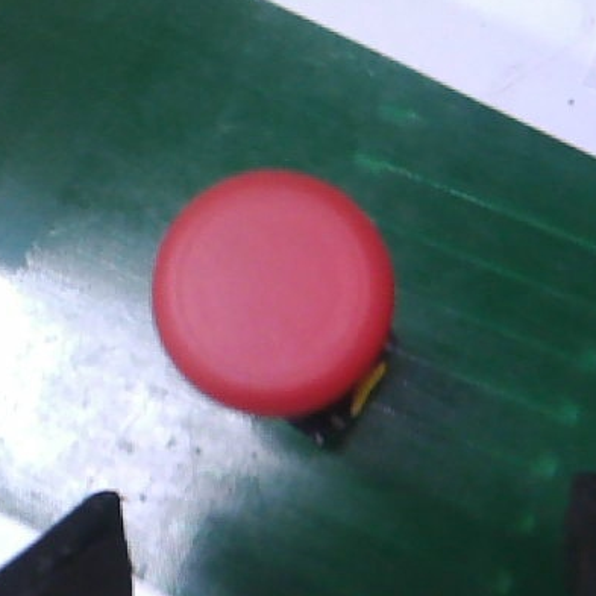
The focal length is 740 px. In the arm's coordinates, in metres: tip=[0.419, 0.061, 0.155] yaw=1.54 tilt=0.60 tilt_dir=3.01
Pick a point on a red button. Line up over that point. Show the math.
Red button: at (273, 272)
Spot straight below the gripper: (340, 534)
Offset right in the image: about -0.013 m
Offset up in the image: about 0.040 m
Image right, in the arm's axes = (cos(yaw), sin(yaw)) = (cos(1.54), sin(1.54)) = (0.031, 1.000)
Image up, in the arm's axes = (-sin(yaw), cos(yaw)) = (-1.000, 0.031)
Move = offset right * image right + offset up * image up = -0.013 * (0.031, 1.000) + 0.040 * (-1.000, 0.031) = (-0.040, -0.012) m
New position = tip + move = (0.419, 0.061) + (-0.040, -0.012) = (0.379, 0.049) m
Length of the move = sqrt((-0.040)^2 + (-0.012)^2) = 0.042 m
Lined up already (within 0.02 m)? 0.042 >= 0.02, so no
